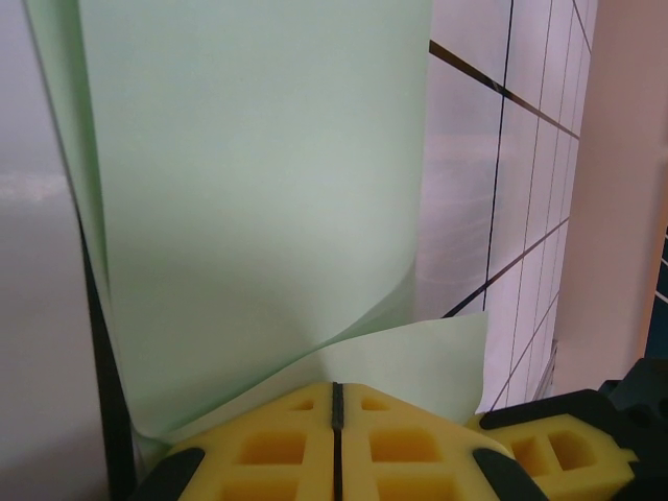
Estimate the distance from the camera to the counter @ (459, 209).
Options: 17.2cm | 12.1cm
17.2cm
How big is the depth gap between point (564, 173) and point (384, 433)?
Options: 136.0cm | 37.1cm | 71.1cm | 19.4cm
37.1cm
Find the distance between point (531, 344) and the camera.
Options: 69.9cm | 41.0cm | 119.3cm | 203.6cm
41.0cm
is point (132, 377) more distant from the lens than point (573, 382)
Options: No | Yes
No
